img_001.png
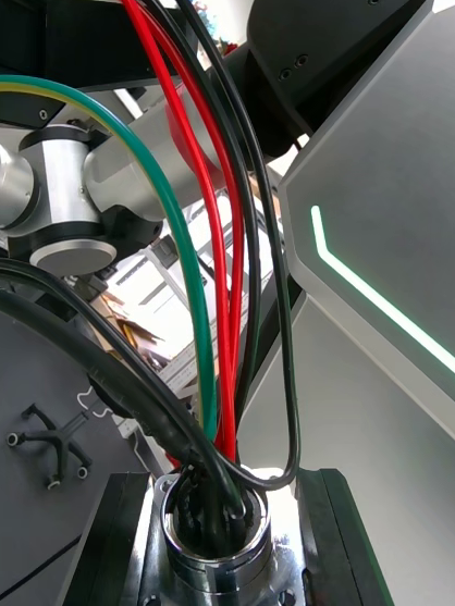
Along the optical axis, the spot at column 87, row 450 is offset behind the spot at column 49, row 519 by 51.1 centimetres.
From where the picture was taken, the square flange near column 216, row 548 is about 8.4 centimetres away.
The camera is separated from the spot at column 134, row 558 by 8.5 centimetres.
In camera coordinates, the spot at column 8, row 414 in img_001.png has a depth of 190.5 centimetres.
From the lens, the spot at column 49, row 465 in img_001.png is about 188.0 centimetres away.
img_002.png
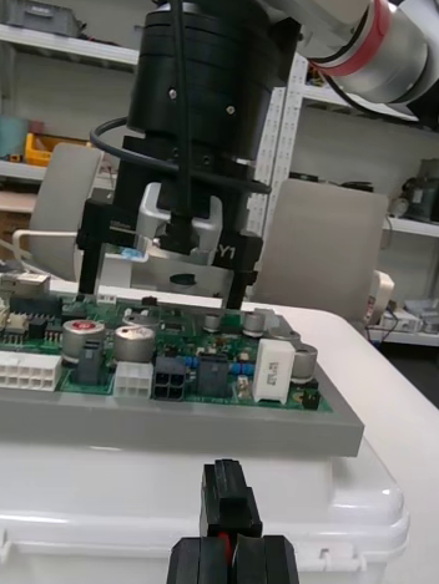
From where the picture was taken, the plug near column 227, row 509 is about 11.4 centimetres away.
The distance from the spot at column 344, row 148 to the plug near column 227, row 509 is 305.7 centimetres.
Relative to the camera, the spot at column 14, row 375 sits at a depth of 18.8 centimetres.
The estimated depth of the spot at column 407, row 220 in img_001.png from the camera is 14.9 centimetres.
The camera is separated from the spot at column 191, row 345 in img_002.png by 25.1 centimetres.
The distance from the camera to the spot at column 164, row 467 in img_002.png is 19.8 centimetres.
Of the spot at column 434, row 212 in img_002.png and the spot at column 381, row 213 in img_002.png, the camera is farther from the spot at column 434, row 212 in img_002.png.
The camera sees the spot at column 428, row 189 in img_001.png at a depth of 14.6 centimetres.
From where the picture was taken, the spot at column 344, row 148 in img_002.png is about 293.9 centimetres away.
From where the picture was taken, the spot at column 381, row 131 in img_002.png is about 292.5 centimetres away.
